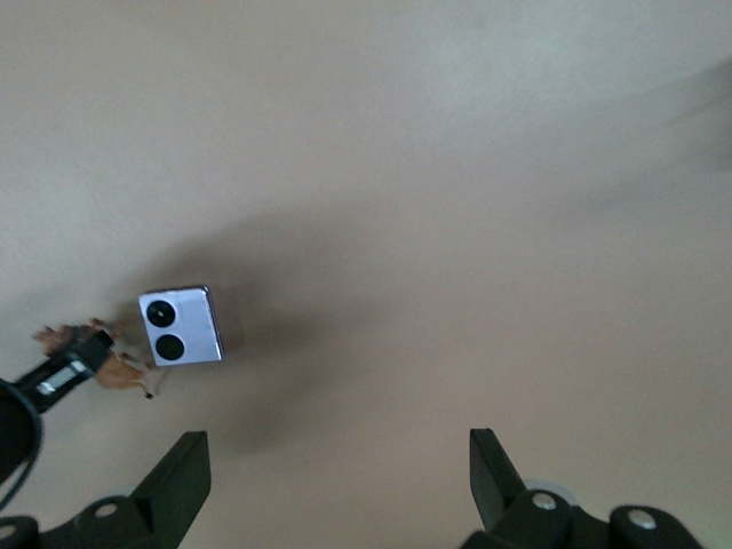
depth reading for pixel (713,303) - 47cm.
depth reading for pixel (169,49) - 41cm.
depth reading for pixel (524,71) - 41cm.
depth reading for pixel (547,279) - 47cm.
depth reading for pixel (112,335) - 49cm.
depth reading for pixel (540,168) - 43cm.
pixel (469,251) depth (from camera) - 46cm.
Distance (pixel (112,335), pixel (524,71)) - 51cm.
